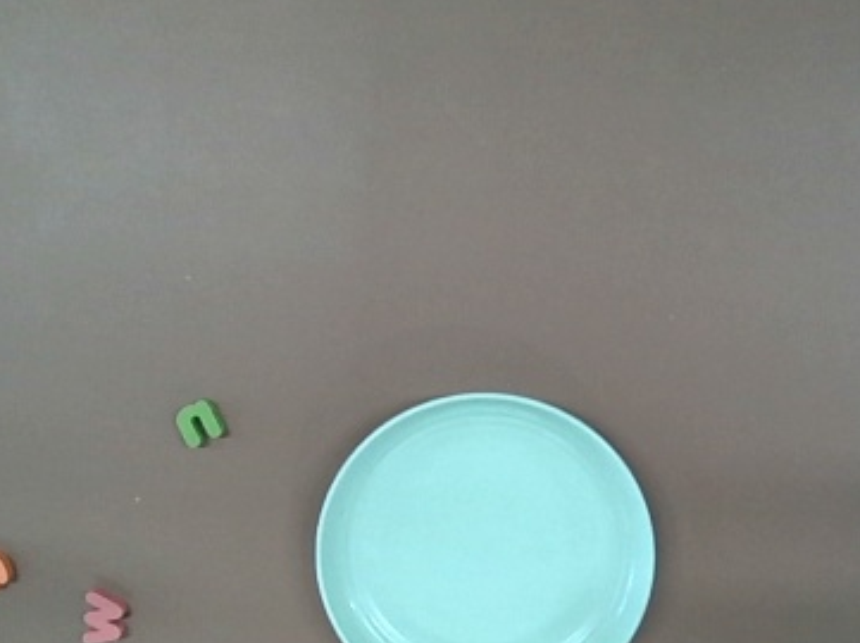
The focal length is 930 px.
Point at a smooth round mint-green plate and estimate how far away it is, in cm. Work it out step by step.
Location: (487, 532)
Opposite edges: (318, 554), (653, 554)
Apparent span = 653 - 318 = 335 px
Actual span ~ 19.8 cm
Depth = focal length * actual span / apparent span = 930 * 19.8 / 335 = 55.0 cm
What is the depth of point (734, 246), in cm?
52.6
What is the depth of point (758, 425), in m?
0.544
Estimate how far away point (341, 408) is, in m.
0.552
